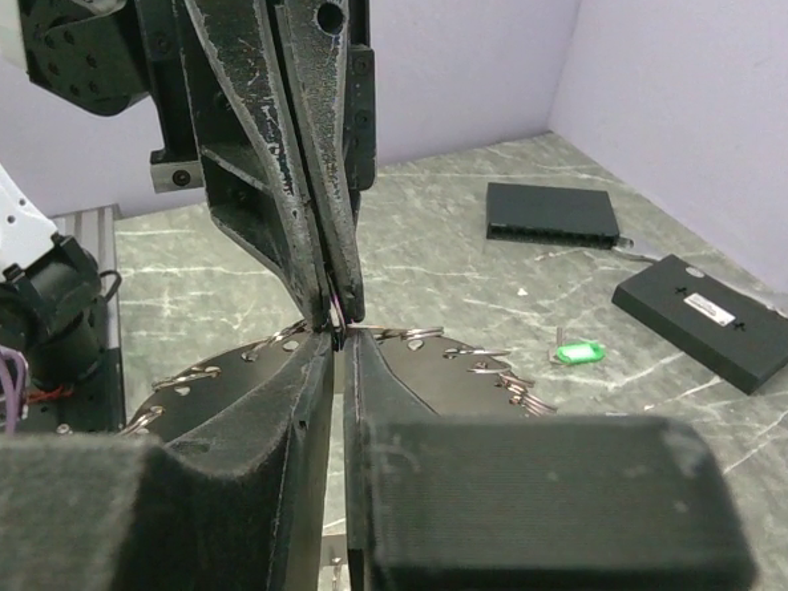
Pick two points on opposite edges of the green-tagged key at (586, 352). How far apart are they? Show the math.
Actual size ≈ 4.9 cm
Opposite edges: (557, 356), (603, 350)
Apparent size = √((603 - 557)² + (356 - 350)²) = 46 px
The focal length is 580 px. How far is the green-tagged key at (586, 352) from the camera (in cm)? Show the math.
Depth = focal length · actual size / apparent size = 580 · 4.9 / 46 = 61.8 cm
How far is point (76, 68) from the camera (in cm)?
27.0
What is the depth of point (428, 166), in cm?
87.5
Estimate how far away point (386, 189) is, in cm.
82.7
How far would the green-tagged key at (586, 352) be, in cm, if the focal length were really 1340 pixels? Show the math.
Depth = focal length · actual size / apparent size = 1340 · 4.9 / 46 = 142.7 cm
